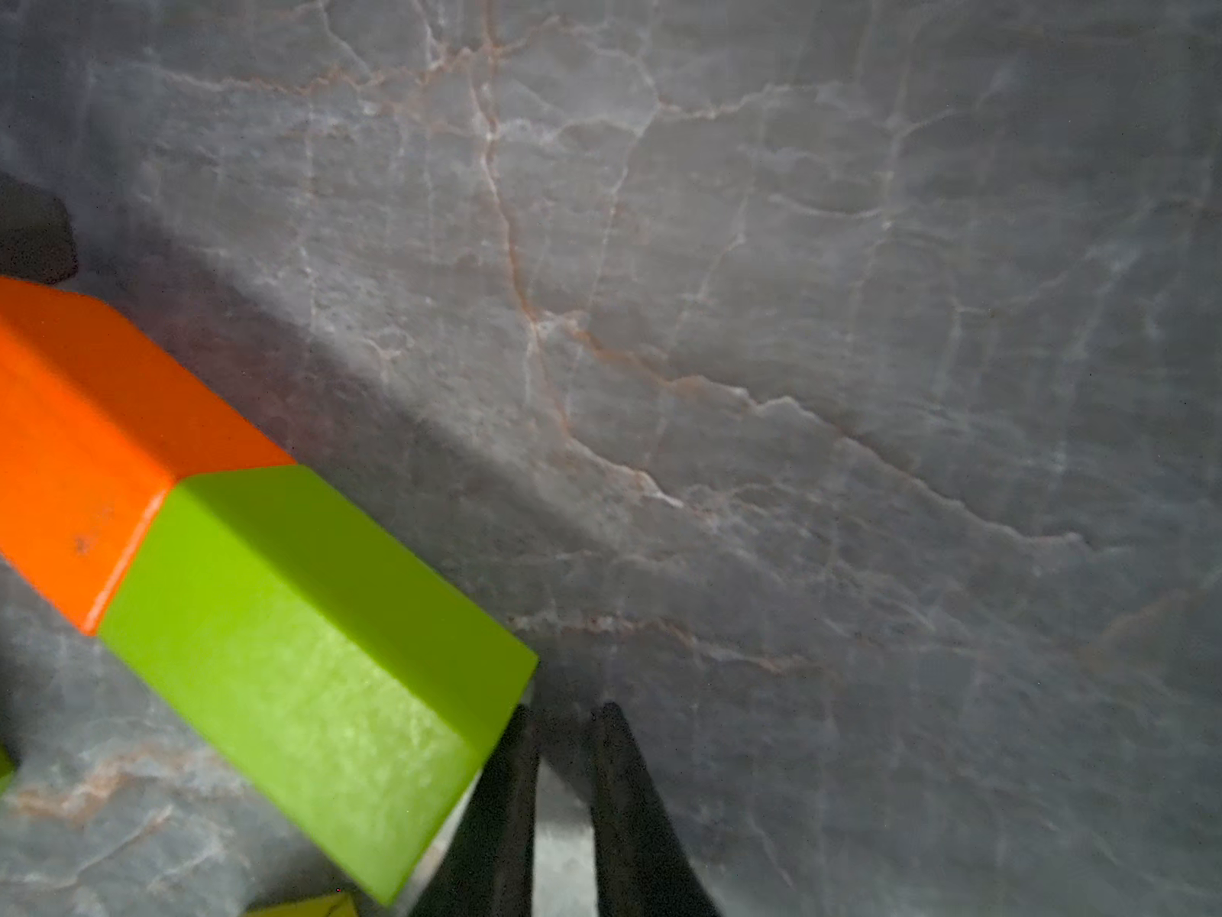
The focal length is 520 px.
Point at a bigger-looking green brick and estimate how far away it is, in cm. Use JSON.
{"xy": [343, 673], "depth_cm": 7.4}
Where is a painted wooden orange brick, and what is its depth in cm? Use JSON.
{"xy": [47, 418], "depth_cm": 8.1}
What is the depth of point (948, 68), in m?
0.088
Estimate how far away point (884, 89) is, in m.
0.089
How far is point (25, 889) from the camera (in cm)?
12.2
